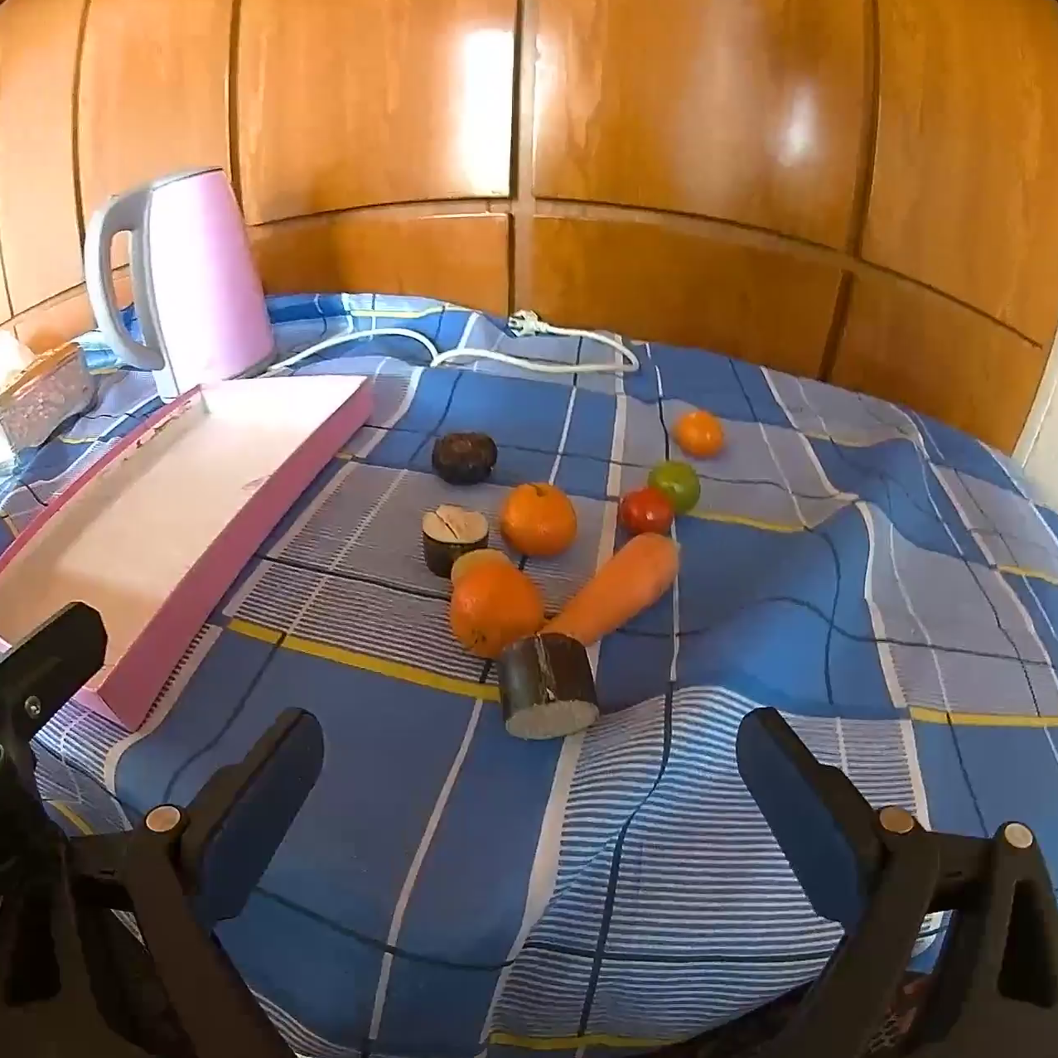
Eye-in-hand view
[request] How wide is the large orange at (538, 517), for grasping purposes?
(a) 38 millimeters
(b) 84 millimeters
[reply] (a) 38 millimeters
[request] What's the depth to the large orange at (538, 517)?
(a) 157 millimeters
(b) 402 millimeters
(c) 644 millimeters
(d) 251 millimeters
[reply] (d) 251 millimeters
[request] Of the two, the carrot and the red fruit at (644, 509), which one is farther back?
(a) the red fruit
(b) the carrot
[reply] (a) the red fruit
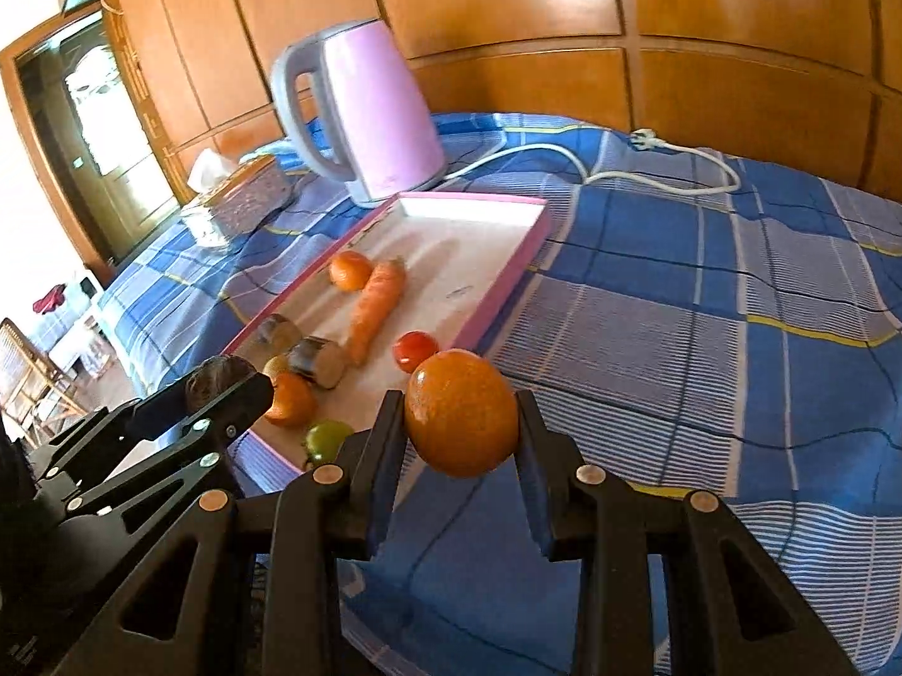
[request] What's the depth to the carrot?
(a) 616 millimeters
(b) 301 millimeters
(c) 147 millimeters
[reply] (b) 301 millimeters
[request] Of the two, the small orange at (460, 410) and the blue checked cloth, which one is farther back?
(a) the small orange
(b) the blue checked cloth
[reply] (b) the blue checked cloth
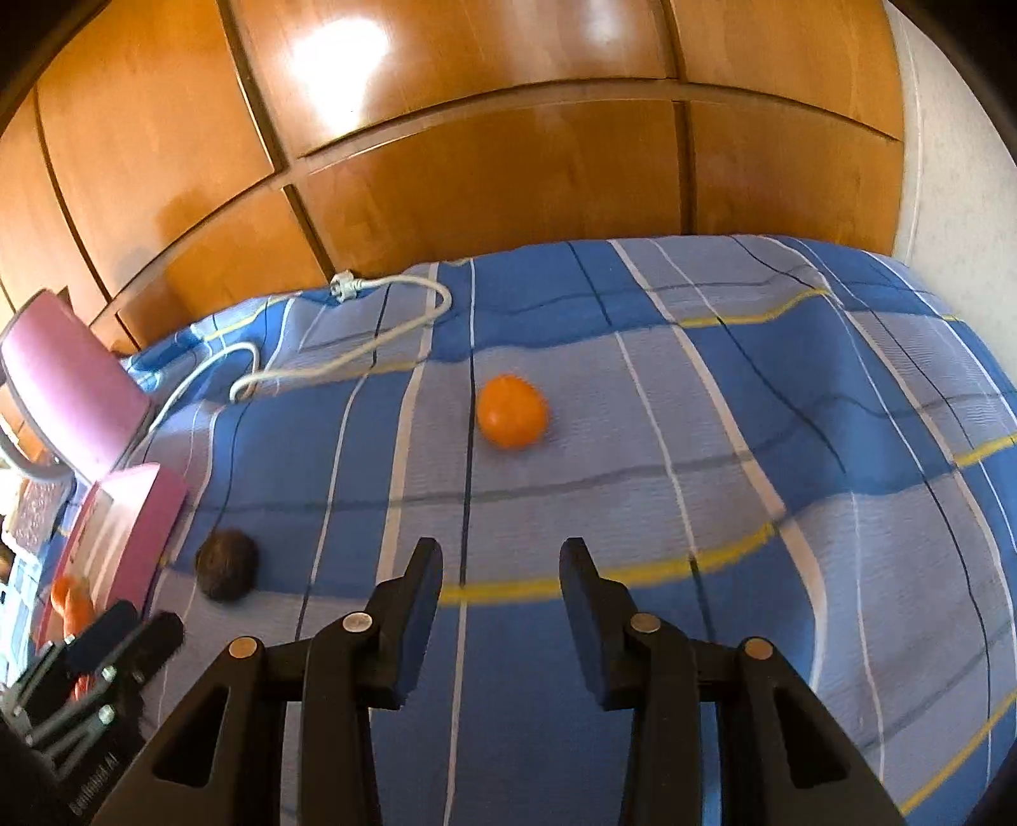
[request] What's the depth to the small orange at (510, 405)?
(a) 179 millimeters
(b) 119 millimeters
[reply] (a) 179 millimeters
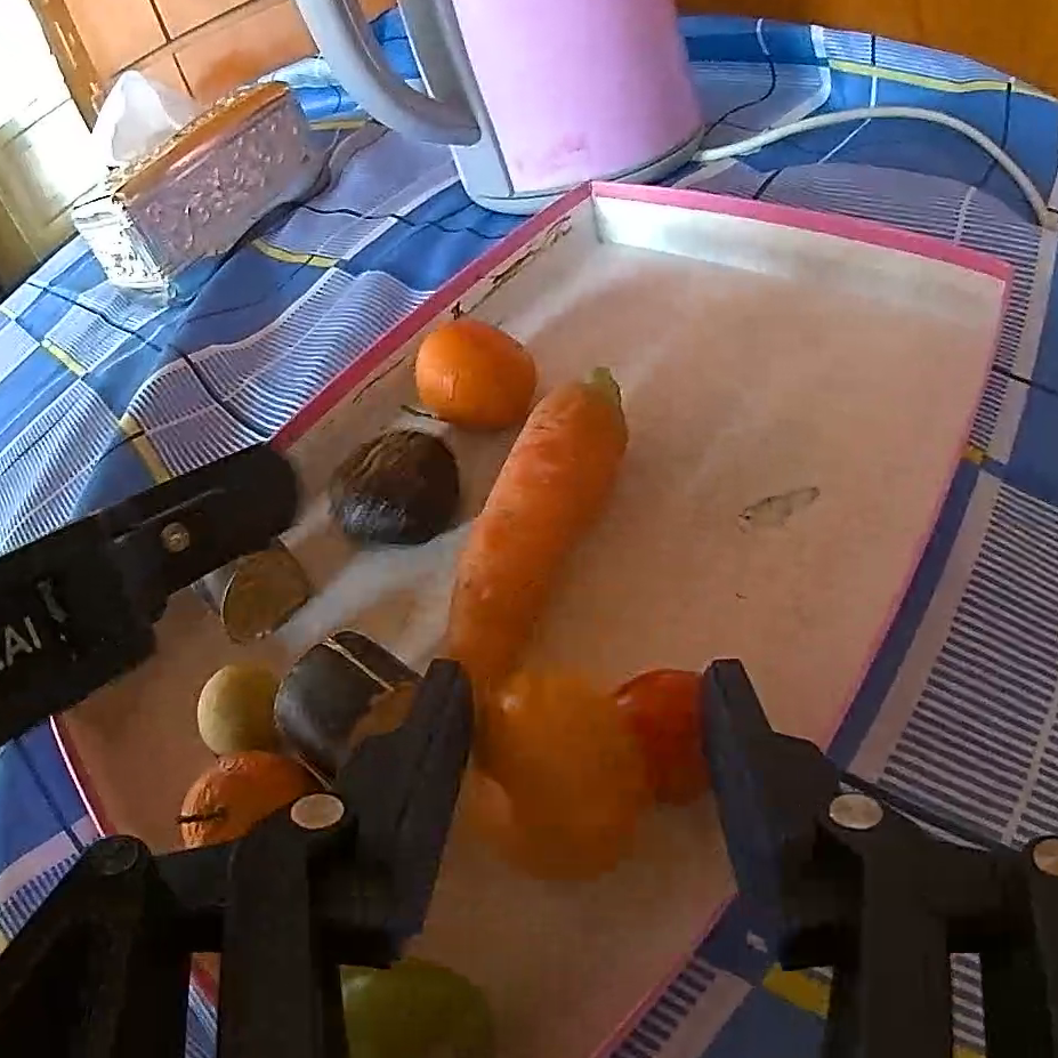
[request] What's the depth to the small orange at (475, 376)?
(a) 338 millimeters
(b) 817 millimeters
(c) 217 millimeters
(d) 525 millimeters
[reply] (c) 217 millimeters
